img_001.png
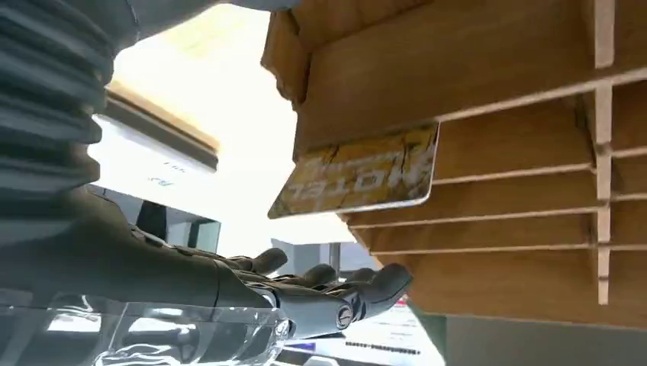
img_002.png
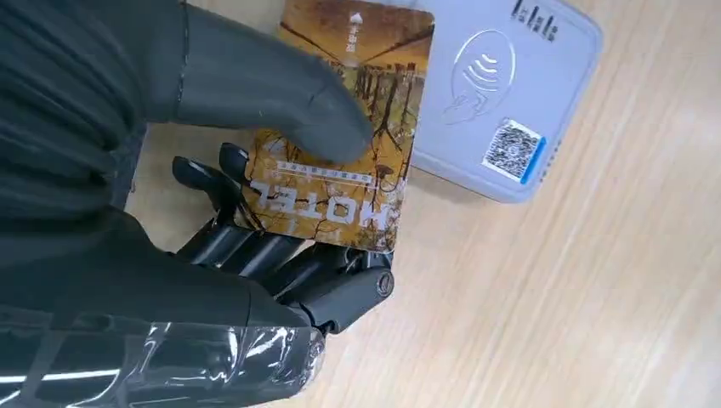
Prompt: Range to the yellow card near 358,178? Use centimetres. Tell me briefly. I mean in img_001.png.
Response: About 10.3 centimeters from the camera.

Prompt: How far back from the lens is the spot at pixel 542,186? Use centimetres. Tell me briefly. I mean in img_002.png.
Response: It's roughly 22.3 centimeters from the lens.

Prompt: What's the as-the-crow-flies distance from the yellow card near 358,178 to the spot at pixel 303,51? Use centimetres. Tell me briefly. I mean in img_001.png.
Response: Close to 7.8 centimeters.

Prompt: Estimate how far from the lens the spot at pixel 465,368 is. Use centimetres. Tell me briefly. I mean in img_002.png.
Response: About 23.4 centimeters from the camera.

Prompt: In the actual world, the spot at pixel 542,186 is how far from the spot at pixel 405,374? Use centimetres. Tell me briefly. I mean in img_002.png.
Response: Somewhere around 14.1 centimeters.

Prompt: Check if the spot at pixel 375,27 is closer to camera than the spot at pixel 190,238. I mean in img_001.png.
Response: Yes.

